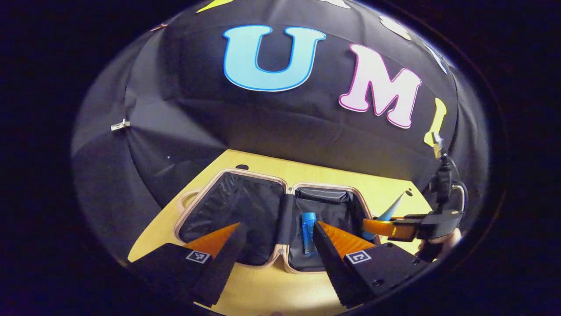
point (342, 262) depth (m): 0.06
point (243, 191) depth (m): 0.39
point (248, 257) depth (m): 0.21
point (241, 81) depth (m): 0.39
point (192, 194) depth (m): 0.38
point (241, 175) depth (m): 0.44
